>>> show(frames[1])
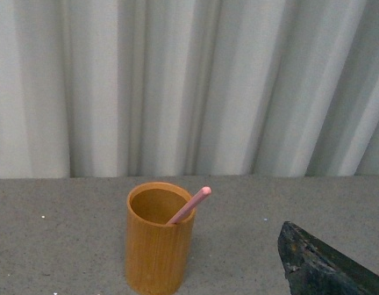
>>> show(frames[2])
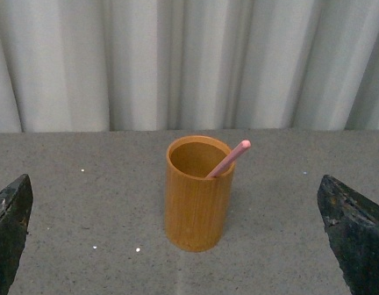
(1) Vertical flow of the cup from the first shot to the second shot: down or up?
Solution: Up
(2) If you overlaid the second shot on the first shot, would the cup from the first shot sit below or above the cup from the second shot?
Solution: Below
